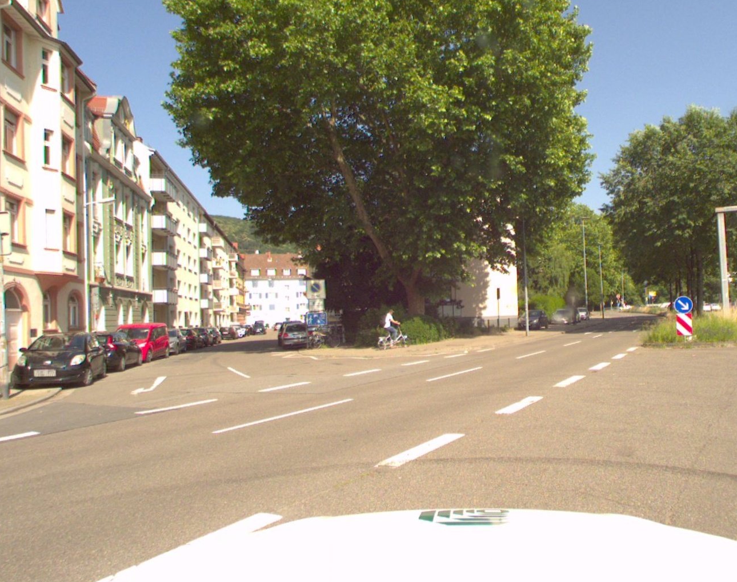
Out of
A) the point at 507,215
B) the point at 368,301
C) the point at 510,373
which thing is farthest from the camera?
the point at 368,301

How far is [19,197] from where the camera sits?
24.2 metres

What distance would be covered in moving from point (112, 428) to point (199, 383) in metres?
6.75

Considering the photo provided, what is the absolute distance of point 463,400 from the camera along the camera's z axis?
927 centimetres

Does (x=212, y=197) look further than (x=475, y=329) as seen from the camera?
No

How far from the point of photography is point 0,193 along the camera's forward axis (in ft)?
74.9

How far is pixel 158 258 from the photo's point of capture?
44.1 meters

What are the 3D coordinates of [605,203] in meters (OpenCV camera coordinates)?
(15.43, -5.59, 33.86)

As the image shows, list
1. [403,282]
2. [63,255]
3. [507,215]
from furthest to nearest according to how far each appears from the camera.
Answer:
1. [403,282]
2. [507,215]
3. [63,255]

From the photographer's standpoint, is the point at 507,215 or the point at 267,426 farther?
the point at 507,215

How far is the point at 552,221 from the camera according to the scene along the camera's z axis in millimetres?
32168

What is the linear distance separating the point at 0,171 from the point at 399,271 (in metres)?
16.6

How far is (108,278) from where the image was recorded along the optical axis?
113 feet

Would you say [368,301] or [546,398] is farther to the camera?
[368,301]

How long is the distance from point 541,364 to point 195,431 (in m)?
9.45

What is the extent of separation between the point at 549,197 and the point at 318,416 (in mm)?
22281

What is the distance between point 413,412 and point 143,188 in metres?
40.4

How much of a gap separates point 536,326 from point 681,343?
22.2 metres

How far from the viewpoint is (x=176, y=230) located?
54.4 metres

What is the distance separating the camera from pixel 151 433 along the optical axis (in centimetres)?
858

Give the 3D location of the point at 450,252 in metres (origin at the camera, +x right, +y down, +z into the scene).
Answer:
(3.88, -1.71, 25.02)

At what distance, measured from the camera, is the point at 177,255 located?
54.3m

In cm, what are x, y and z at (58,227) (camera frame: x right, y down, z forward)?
(-1271, -264, 2582)
